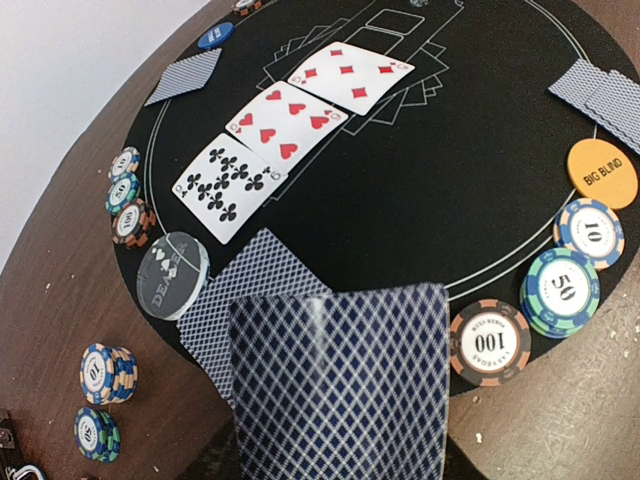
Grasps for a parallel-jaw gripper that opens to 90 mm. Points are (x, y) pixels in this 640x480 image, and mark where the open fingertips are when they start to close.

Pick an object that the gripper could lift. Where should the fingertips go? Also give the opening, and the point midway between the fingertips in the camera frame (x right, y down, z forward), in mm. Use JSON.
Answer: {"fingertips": [[72, 430], [134, 439]], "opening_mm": 87, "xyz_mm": [-172, 139, 186]}

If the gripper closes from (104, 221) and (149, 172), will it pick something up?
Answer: Yes

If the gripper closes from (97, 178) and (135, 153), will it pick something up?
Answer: No

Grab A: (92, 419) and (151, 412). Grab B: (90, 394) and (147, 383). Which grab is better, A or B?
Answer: B

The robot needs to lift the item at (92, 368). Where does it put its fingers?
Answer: [[114, 419], [117, 333]]

